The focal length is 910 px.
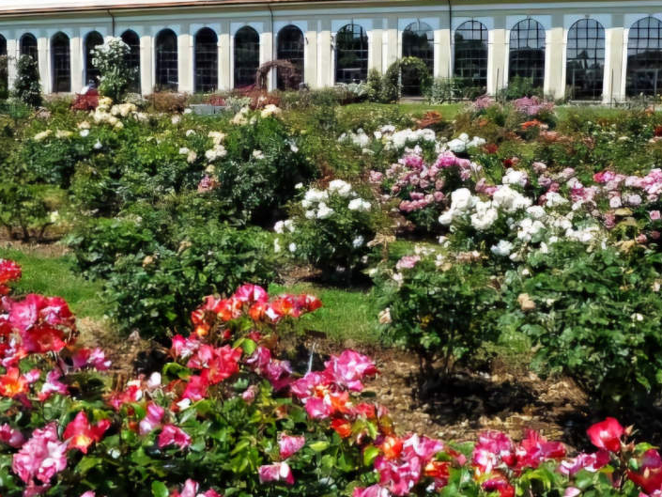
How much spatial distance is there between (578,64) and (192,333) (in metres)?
28.4

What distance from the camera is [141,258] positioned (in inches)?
229

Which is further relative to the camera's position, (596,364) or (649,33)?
(649,33)

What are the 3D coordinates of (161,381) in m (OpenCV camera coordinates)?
(-0.64, 0.50, 3.44)

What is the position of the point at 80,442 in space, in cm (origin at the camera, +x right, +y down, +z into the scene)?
(-73, 56, 266)

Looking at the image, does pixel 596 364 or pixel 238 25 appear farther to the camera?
pixel 238 25

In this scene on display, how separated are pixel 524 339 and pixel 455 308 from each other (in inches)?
59.1

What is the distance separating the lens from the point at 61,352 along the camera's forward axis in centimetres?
355

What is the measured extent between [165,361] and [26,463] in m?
3.33

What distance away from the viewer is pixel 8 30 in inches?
1573

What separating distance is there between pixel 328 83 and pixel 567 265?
29159 millimetres

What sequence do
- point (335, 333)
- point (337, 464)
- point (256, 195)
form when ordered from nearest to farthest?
point (337, 464) → point (335, 333) → point (256, 195)

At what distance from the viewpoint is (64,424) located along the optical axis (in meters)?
2.80

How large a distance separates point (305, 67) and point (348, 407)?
3182 cm

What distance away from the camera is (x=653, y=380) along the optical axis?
4833 millimetres

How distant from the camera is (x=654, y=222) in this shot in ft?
27.8

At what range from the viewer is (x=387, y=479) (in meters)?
2.68

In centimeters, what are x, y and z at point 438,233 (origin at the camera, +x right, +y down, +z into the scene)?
(123, -17, 1043)

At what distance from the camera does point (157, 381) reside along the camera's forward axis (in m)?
3.27

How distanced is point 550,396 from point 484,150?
6.11 m

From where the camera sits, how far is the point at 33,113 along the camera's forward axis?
20048 mm

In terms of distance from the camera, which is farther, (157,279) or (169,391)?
(157,279)

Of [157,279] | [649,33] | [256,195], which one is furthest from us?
[649,33]
